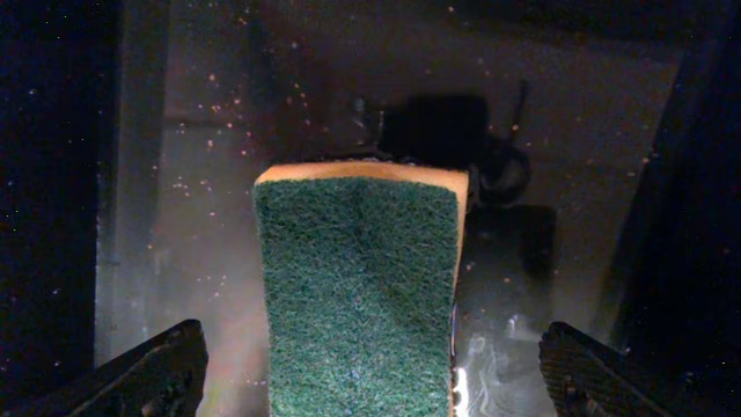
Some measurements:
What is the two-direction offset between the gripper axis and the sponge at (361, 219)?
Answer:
left by 0.2 centimeters; up by 2.9 centimeters
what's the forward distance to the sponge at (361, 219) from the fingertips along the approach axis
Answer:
1.2 centimeters
